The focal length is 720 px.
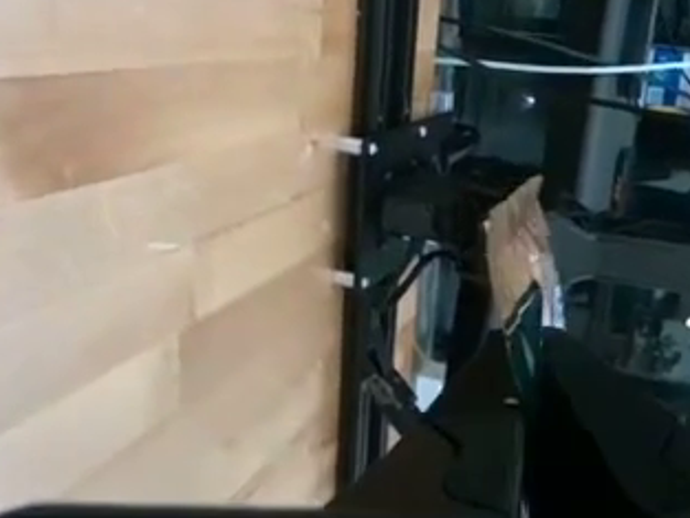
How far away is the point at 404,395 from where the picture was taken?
61.3cm

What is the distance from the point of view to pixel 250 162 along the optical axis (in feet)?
1.425

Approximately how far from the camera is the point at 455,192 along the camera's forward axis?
1.790 feet

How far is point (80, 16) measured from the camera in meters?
0.301

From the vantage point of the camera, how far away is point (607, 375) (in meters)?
0.082

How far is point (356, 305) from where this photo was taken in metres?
0.591

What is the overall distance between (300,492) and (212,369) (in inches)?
7.93

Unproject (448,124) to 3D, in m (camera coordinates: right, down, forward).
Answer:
(0.099, -0.127, 0.666)

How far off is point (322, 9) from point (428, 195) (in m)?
0.160

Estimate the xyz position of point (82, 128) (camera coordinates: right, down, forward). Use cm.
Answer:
(-10.9, -5.5, 31.5)

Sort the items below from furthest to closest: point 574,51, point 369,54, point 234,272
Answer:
point 574,51
point 369,54
point 234,272

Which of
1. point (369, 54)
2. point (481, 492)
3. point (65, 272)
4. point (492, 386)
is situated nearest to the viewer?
point (481, 492)

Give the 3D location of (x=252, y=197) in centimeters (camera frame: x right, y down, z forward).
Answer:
(-5.5, -3.8, 44.5)

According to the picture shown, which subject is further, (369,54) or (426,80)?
(426,80)

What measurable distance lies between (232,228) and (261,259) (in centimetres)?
4.2

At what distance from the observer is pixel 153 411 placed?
15.60 inches

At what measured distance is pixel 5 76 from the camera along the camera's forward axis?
0.906 feet

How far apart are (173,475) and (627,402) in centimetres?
38.6

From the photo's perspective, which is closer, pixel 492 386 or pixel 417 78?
pixel 492 386

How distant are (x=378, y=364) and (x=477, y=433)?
0.550 meters

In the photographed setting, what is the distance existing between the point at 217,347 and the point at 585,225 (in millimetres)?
263

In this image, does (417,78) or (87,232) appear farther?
(417,78)

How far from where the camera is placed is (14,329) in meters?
0.304
